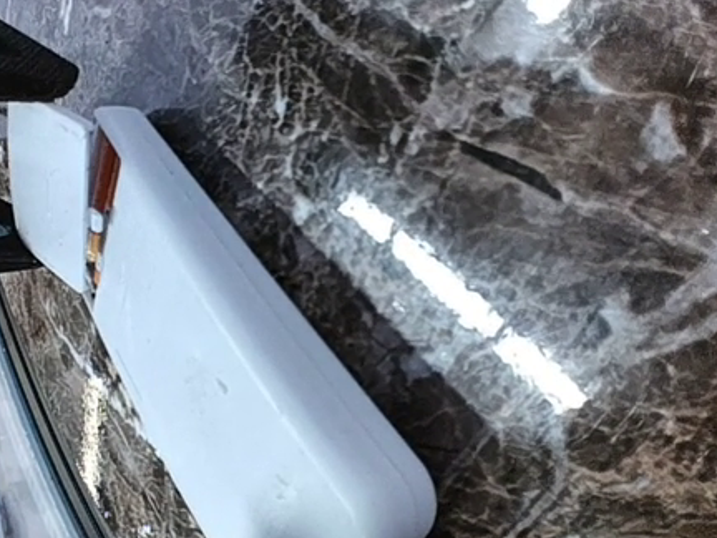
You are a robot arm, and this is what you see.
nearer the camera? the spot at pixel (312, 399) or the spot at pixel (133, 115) spot at pixel (312, 399)
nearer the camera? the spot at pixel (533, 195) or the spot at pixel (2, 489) spot at pixel (533, 195)
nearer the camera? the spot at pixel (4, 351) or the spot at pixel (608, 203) spot at pixel (608, 203)
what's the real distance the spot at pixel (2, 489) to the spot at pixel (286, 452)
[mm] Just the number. 563
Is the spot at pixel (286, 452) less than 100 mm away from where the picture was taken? Yes
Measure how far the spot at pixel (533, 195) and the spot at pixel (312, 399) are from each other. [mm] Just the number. 44
